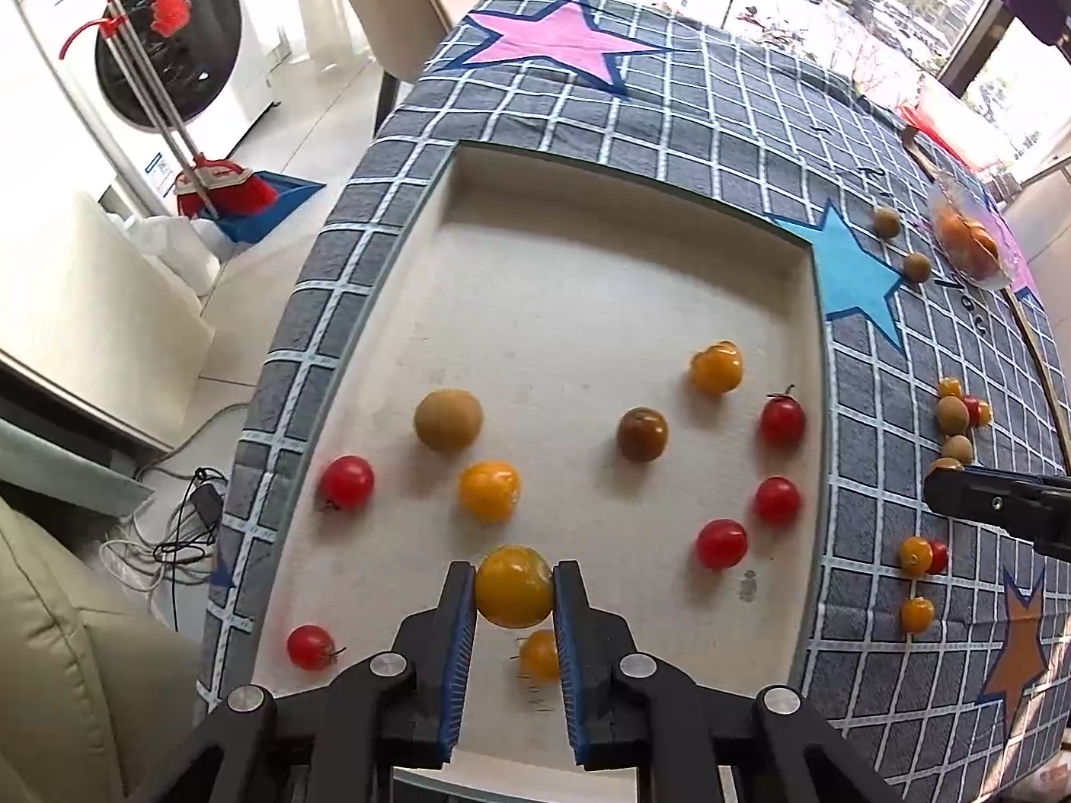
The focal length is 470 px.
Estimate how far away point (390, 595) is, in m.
0.185
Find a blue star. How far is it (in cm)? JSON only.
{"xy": [855, 283], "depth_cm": 24.8}
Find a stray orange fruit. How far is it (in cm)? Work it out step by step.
Position in the image: (491, 482)
Edges: (489, 460), (489, 522)
Size in the image = 522 - 460 = 62 px
Physical size ~ 2.4 cm
Distance = focal length * physical size / size in the image = 470 * 2.4 / 62 = 18.2 cm
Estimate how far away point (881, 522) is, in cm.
20.4
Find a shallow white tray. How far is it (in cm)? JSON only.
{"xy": [550, 286], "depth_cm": 22.8}
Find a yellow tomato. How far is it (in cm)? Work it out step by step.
Position in the image: (512, 589)
Edges: (513, 545), (513, 628)
Size in the image = 628 - 545 = 83 px
Physical size ~ 2.1 cm
Distance = focal length * physical size / size in the image = 470 * 2.1 / 83 = 11.9 cm
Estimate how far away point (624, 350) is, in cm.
22.0
